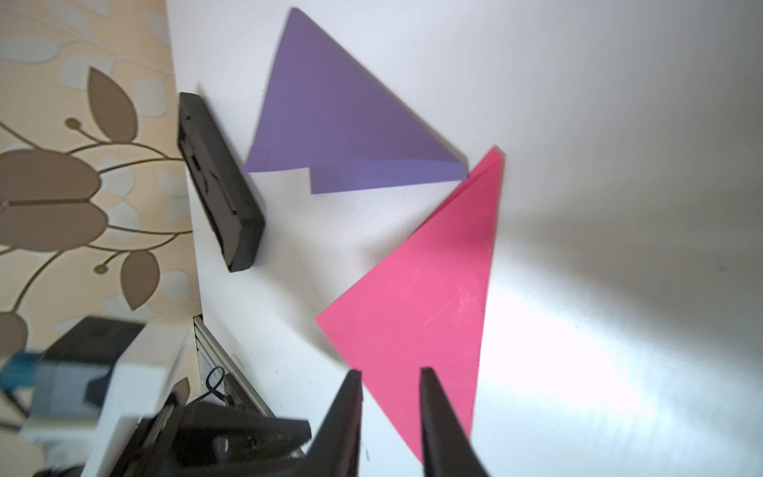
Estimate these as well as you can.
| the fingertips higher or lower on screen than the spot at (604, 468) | higher |
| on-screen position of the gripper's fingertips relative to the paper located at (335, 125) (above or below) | below |
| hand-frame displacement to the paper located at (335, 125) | left by 0.038 m, up by 0.068 m and forward by 0.142 m |
